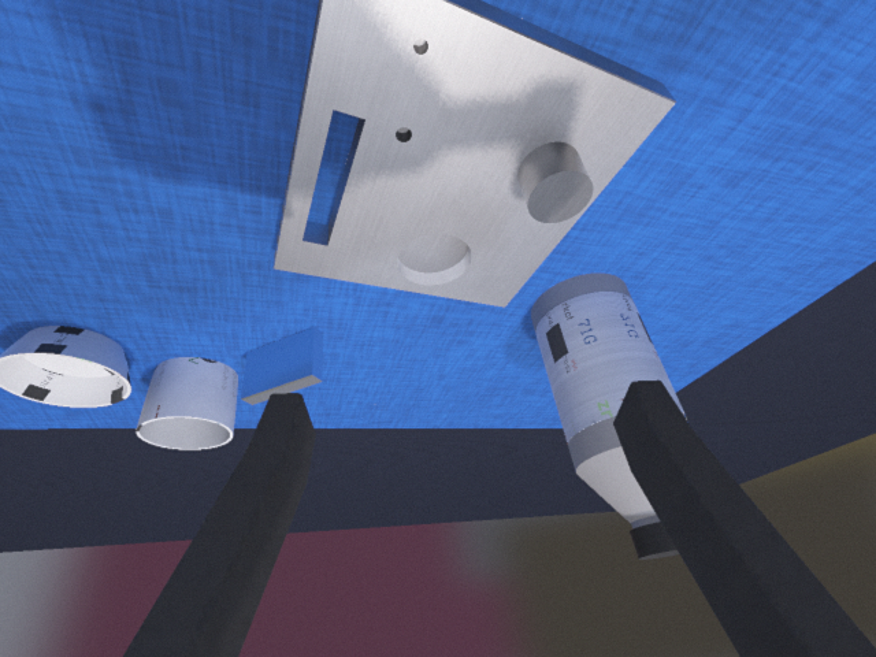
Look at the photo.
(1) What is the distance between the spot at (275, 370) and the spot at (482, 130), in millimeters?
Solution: 194 mm
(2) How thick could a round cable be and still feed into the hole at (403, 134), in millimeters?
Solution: 6 mm
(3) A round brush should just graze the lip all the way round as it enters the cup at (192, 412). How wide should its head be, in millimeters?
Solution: 54 mm
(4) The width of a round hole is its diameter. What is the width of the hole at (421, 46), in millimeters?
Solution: 5 mm
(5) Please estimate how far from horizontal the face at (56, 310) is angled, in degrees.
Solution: 0°
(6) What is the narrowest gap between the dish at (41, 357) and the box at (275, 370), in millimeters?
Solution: 66 mm
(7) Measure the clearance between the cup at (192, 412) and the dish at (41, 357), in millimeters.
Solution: 10 mm
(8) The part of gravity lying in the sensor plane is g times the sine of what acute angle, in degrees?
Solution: 56°
